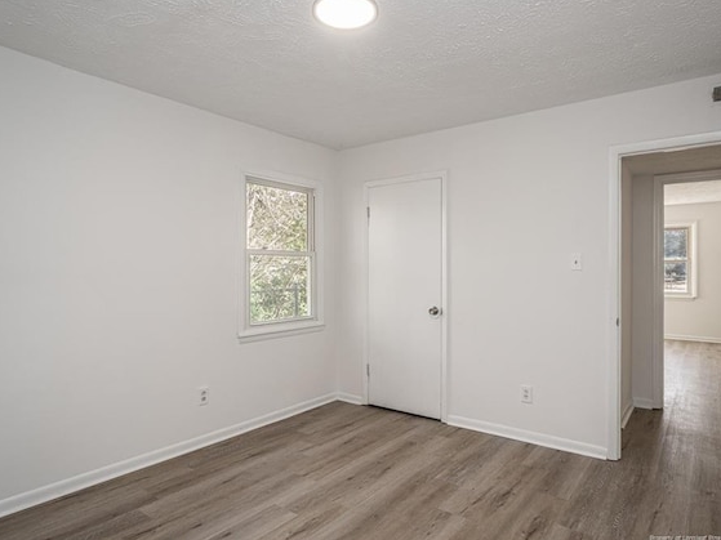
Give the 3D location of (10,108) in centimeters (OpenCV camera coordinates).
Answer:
(-189, -87, 255)

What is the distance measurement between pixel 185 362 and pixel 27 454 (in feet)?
3.34

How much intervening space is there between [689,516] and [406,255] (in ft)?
8.76

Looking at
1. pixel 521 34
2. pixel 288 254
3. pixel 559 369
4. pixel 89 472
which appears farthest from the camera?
pixel 288 254

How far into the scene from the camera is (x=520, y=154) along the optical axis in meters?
3.54

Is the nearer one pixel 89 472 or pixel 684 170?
pixel 89 472

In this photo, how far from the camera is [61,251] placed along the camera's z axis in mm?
2750

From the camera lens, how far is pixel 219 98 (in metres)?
3.26

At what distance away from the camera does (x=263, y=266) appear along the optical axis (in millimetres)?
4061

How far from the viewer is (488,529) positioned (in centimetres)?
234

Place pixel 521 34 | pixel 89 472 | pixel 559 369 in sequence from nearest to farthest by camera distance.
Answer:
pixel 521 34
pixel 89 472
pixel 559 369

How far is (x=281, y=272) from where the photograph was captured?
4.23m

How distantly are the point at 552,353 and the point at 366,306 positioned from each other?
70.3 inches

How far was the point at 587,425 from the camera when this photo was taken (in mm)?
3231

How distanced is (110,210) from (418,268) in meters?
2.44

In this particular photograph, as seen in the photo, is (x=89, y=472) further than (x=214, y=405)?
No

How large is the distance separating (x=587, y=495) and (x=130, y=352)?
2.97m

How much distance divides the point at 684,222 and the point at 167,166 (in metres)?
8.71

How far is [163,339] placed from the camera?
3241 mm

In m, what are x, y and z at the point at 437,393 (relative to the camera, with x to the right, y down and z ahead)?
(0.68, 1.08, 4.00)

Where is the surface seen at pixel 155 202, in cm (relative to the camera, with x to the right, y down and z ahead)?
(-140, -46, 320)

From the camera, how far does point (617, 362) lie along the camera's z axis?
314cm

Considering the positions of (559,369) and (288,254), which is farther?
(288,254)
